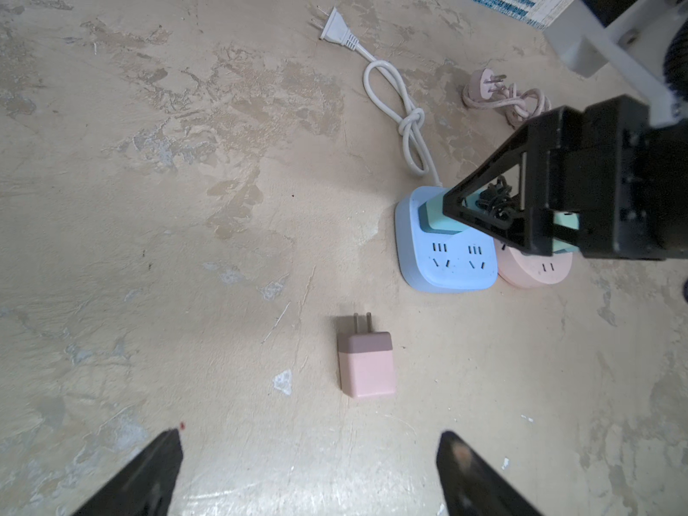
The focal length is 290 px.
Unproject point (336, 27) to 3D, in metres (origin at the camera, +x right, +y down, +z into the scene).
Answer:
(-0.009, -0.245, 0.322)

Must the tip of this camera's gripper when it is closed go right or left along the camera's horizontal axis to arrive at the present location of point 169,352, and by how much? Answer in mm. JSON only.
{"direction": "left", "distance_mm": 118}

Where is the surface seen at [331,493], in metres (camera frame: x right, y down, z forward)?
(-0.011, 0.170, 0.228)

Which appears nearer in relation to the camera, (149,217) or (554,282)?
(149,217)

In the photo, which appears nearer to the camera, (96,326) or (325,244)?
(96,326)

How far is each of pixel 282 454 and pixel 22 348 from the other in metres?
0.19

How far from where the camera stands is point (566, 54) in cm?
17.8

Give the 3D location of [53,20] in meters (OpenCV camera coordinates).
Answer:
(-0.258, -0.198, 0.221)

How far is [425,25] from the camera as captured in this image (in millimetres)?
418

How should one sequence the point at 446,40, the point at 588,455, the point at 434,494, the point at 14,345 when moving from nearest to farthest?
the point at 14,345 → the point at 434,494 → the point at 588,455 → the point at 446,40

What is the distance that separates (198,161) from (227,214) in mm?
53

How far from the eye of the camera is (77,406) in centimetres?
17.5

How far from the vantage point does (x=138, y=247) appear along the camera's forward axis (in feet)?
0.69

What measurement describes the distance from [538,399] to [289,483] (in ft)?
0.88

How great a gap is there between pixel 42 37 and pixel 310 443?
391 mm

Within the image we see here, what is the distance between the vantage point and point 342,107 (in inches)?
12.70

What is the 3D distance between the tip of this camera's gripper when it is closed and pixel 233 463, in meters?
0.16

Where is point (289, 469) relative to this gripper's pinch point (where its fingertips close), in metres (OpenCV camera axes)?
(-0.030, 0.101, 0.125)

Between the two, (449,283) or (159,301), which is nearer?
(159,301)

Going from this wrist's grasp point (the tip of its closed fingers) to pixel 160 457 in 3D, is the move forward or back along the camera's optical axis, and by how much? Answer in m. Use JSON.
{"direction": "back", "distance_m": 0.021}

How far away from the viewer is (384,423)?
0.26 metres

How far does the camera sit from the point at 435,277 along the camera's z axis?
278 millimetres

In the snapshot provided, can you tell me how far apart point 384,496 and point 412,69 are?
0.44 m

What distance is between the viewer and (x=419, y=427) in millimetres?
270

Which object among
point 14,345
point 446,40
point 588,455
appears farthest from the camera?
point 446,40

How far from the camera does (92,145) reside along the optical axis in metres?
0.21

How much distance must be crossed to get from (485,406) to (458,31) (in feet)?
1.55
